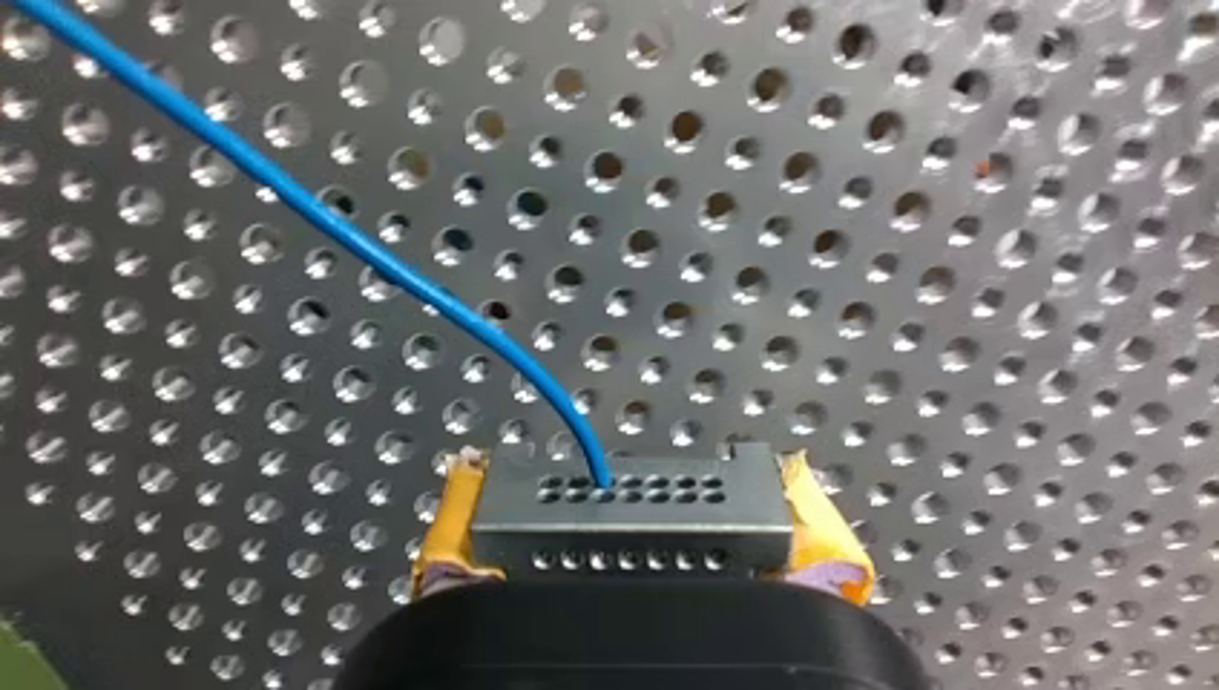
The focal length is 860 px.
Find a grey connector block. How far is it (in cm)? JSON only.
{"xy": [691, 516], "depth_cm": 11.1}
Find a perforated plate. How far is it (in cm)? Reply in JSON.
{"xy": [826, 222], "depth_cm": 20.5}
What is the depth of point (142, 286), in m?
0.209
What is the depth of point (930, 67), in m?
0.192
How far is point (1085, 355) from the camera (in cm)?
22.0
